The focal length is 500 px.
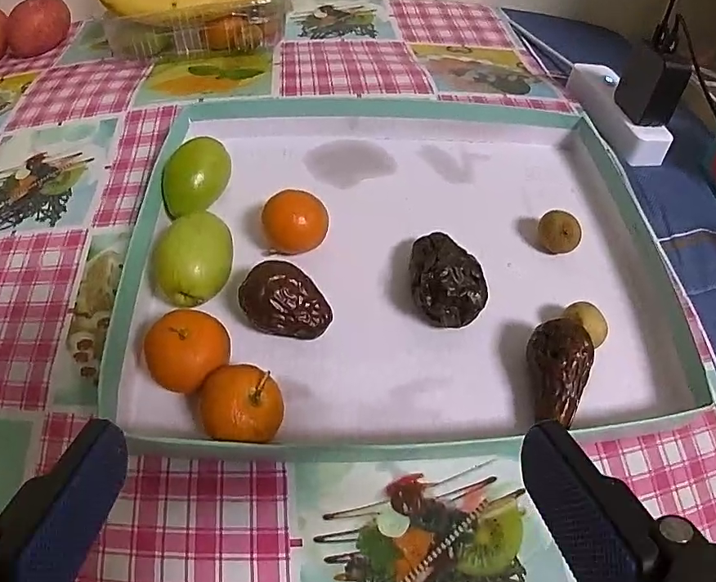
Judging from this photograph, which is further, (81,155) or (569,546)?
(81,155)

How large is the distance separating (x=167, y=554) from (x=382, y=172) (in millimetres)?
250

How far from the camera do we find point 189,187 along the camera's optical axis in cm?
26.6

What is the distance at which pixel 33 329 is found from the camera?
0.235 metres

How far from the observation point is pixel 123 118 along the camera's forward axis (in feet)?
1.124

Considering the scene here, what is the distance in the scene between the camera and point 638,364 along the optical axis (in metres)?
0.244

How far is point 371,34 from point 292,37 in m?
0.079

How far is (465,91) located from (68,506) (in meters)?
0.391

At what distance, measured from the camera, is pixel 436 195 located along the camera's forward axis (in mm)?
308

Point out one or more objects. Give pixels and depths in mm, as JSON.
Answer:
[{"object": "counter", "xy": [193, 549], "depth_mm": 178}, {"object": "shallow white tray", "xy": [637, 226], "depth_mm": 276}]

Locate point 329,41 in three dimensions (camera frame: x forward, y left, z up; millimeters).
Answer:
(442, 24, 241)

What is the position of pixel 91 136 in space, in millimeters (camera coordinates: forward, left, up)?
(332, 203, 119)

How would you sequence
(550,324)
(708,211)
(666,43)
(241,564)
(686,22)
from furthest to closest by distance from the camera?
1. (686,22)
2. (708,211)
3. (666,43)
4. (550,324)
5. (241,564)

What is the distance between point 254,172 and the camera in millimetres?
311

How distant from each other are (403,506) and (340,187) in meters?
0.191

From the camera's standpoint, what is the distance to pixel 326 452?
0.190m

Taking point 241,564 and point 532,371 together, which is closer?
point 241,564

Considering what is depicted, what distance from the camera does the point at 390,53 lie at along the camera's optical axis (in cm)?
43.0
